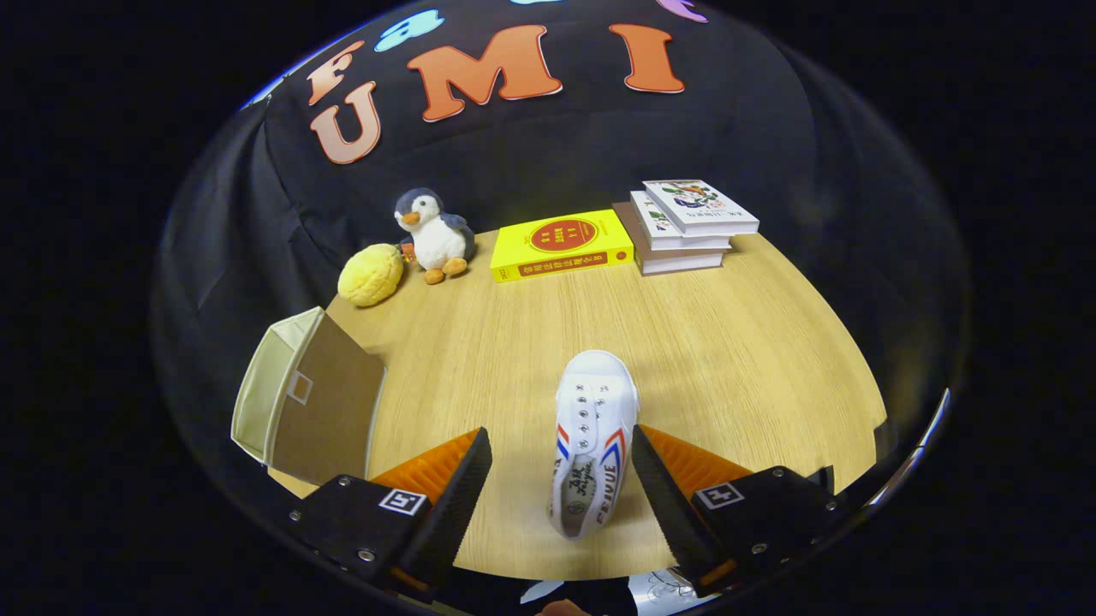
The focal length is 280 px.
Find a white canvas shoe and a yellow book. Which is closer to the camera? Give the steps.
White canvas shoe: pixel (595, 394), depth ~ 25.7 cm
Yellow book: pixel (580, 240), depth ~ 51.1 cm
Comparison: 25.7 < 51.1
Answer: white canvas shoe
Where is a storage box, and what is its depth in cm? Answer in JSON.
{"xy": [321, 369], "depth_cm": 26.2}
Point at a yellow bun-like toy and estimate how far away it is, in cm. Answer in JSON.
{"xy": [371, 275], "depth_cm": 51.0}
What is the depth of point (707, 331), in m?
0.351
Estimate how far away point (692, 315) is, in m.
0.379
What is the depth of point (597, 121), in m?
0.503
